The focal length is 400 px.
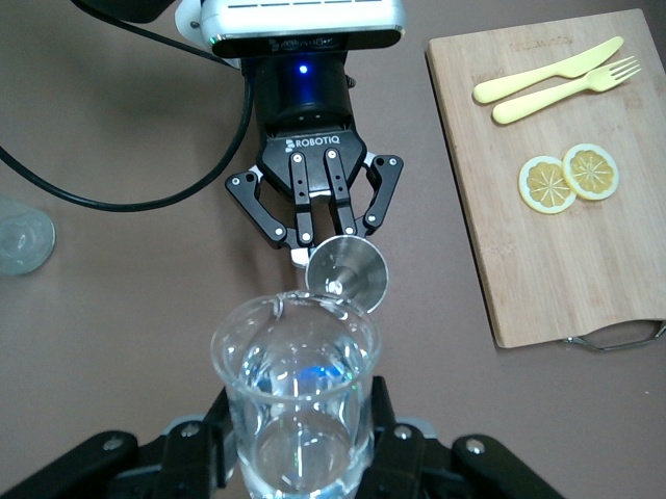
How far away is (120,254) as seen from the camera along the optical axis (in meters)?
0.40

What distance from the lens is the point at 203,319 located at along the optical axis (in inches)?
15.29

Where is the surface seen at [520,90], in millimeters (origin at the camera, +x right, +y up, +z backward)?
(191, 165, -412)

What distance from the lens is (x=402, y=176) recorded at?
1.364ft

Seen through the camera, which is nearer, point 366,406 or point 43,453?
point 366,406

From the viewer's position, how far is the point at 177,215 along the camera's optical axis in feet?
1.34

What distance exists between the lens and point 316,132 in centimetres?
25.8

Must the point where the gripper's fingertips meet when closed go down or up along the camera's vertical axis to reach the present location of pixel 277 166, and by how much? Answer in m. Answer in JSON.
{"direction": "up", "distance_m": 0.112}

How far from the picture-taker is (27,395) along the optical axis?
37.5 cm

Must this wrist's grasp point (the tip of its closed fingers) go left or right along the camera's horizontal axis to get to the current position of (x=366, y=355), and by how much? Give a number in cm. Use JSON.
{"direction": "right", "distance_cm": 2.1}

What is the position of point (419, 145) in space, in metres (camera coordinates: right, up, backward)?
(0.088, 0.112, -0.422)

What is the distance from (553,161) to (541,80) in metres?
0.09

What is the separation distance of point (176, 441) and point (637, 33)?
563mm

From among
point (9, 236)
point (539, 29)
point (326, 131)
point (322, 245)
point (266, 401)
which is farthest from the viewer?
point (539, 29)

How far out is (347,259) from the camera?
0.790 feet

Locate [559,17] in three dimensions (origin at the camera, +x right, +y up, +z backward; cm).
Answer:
(25.2, 26.4, -44.9)

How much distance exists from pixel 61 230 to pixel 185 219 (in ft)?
0.42

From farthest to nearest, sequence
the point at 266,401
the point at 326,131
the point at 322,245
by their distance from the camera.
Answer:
the point at 326,131
the point at 322,245
the point at 266,401

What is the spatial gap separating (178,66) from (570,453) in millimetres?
556

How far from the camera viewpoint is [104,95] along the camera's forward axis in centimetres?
43.4

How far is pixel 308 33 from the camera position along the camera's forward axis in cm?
21.8

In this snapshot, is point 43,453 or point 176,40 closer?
point 43,453

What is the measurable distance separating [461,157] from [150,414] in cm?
38.7

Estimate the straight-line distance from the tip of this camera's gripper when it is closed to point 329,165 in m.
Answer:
0.14

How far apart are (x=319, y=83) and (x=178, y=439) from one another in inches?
8.13

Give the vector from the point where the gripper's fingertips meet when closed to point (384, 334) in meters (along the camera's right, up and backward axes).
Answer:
(0.058, -0.020, -0.222)

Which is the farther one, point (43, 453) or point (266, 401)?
point (43, 453)
